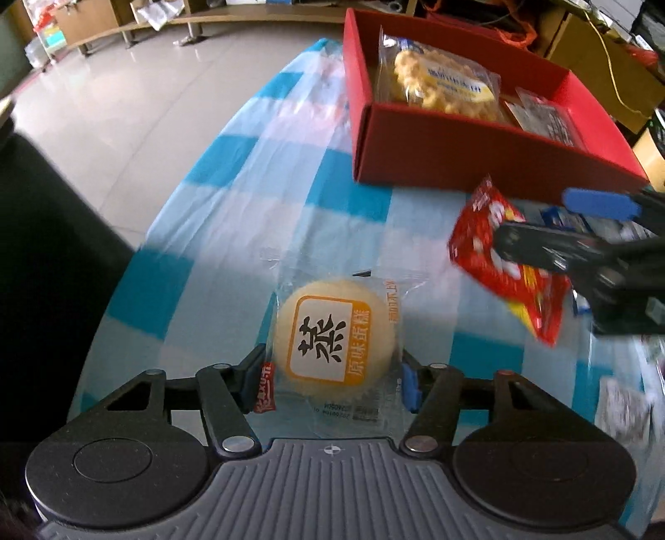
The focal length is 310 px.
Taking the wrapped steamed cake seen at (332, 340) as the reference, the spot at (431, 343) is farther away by 6 centimeters.
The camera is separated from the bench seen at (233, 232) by 20 centimeters.
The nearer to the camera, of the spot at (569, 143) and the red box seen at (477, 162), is the red box seen at (477, 162).
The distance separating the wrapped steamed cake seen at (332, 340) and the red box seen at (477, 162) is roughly 15 centimeters.
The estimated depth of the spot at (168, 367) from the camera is 17 centimeters.
